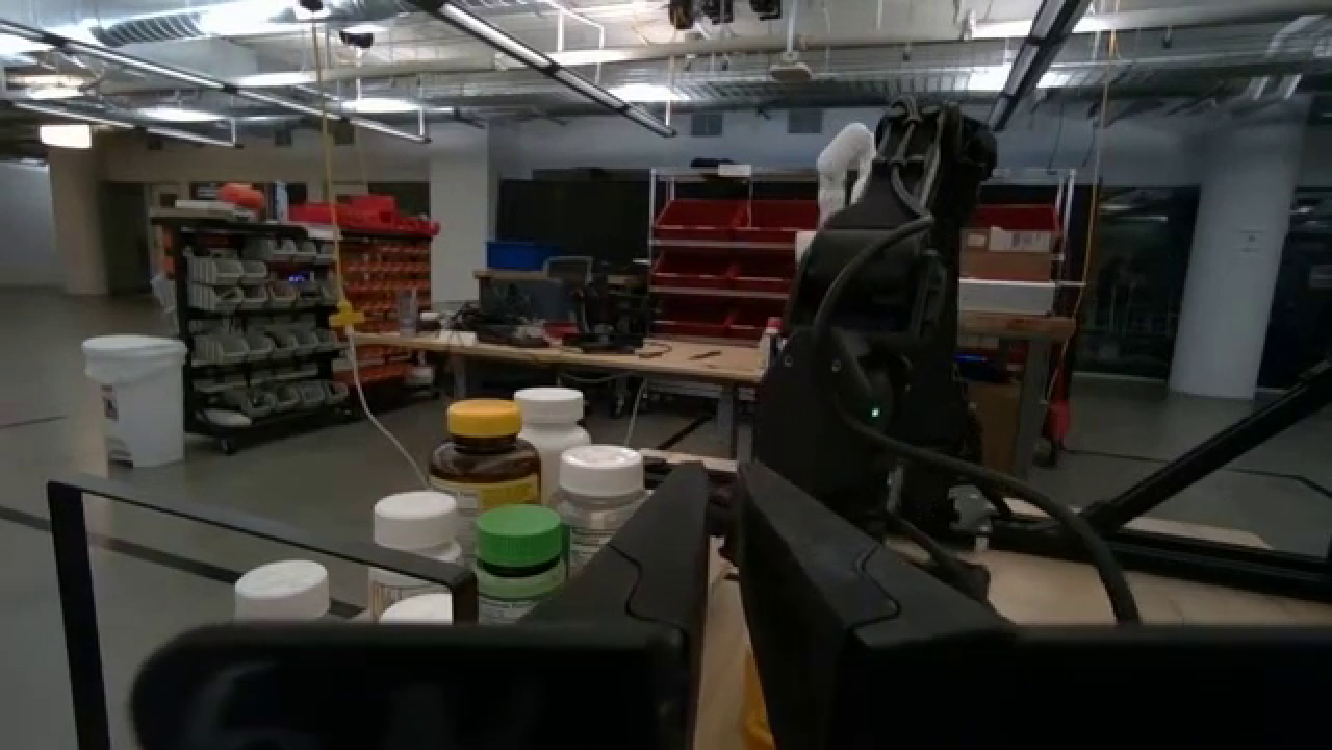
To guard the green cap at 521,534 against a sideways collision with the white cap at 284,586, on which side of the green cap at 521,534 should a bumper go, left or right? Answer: left
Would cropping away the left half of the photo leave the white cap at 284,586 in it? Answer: no
